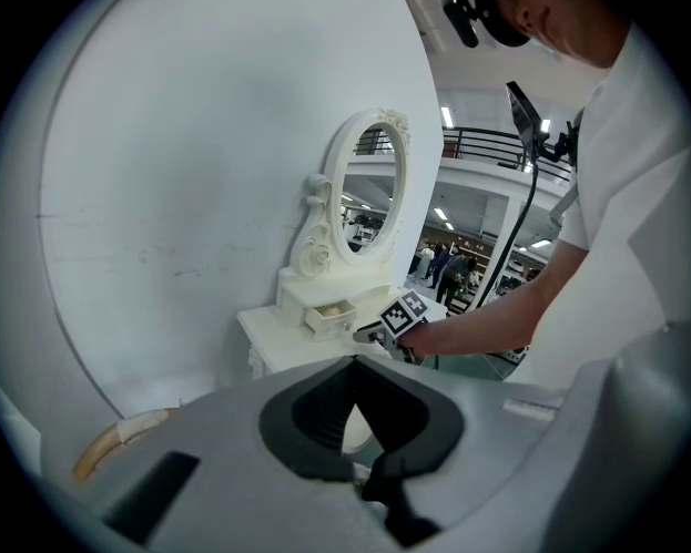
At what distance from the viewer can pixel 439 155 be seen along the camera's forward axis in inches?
46.84

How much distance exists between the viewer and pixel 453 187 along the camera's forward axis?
2731 millimetres

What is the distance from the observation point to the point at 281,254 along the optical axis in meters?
0.512

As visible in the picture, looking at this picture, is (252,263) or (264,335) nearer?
(264,335)

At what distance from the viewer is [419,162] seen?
92.0cm

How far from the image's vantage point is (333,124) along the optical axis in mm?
451

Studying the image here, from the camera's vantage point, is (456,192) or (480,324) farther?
(456,192)

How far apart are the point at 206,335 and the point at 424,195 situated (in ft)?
5.003

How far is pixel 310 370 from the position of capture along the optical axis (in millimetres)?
87

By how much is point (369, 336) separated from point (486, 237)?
576.2 cm

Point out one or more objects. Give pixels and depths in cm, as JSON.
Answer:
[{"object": "drawer", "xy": [328, 318], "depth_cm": 42.3}]

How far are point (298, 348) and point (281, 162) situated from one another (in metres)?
0.509

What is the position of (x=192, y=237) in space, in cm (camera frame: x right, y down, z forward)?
(-36.6, -9.4, 31.4)

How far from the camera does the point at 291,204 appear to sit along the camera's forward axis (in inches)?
18.70

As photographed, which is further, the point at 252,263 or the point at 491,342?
the point at 252,263

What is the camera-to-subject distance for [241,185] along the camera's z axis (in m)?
0.355

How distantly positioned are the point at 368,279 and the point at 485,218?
4613mm

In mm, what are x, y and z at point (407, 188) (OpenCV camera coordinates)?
(355, -504, 865)
